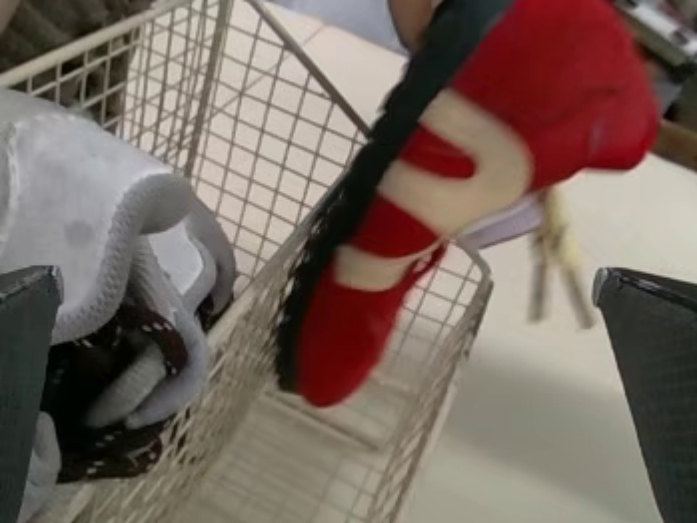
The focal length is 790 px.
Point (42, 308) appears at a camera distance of 9.3 cm.
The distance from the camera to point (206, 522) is 32.7 cm.
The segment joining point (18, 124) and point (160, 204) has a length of 2.7 cm.
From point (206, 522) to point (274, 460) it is 4.7 cm.
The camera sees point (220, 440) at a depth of 34.0 cm.
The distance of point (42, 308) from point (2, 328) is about 1.4 cm.
